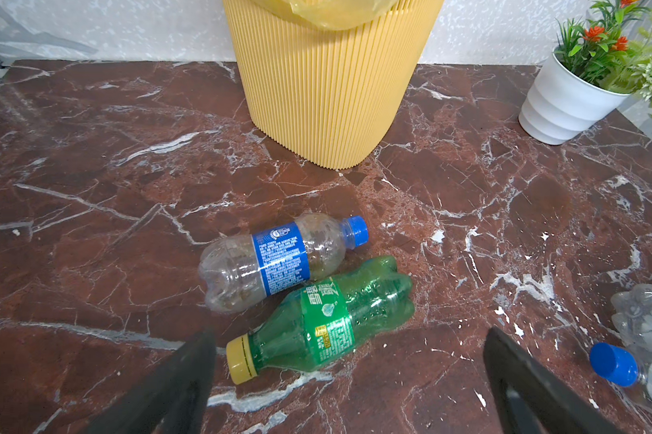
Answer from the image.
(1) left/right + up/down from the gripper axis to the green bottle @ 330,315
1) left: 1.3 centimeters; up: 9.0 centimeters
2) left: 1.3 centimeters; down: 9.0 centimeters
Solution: 2
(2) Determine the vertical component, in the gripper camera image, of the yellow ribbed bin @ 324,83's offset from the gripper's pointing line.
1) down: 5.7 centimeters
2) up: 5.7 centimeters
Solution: 2
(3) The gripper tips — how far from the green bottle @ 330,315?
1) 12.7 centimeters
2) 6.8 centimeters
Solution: 1
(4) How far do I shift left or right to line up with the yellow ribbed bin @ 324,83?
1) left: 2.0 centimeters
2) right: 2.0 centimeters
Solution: 1
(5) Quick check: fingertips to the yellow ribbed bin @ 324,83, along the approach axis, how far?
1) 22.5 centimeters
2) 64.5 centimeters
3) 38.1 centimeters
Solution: 1
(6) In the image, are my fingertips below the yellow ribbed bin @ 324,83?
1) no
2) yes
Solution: 2
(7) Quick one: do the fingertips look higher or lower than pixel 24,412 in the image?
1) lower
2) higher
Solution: 2
